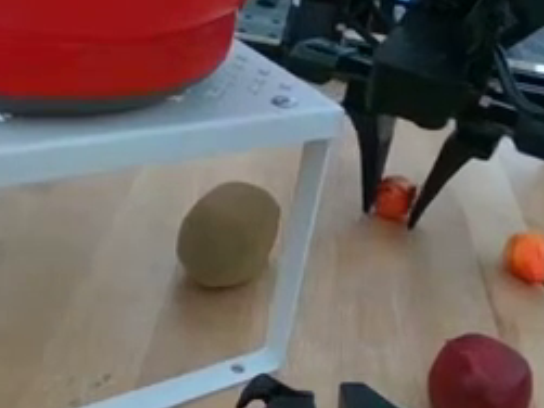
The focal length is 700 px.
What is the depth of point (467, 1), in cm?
38.9
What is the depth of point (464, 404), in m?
0.312
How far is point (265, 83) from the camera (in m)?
0.275
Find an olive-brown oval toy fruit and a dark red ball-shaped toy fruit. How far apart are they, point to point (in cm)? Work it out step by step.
Olive-brown oval toy fruit: at (230, 226), depth ~ 37.2 cm
Dark red ball-shaped toy fruit: at (480, 374), depth ~ 31.0 cm
Difference across the image ~ 13.3 cm
Depth difference = 37.2 - 31.0 = 6.2 cm
Total distance = sqrt(difference across the image**2 + depth difference**2) = sqrt(13.3**2 + 6.2**2) = 14.7 cm
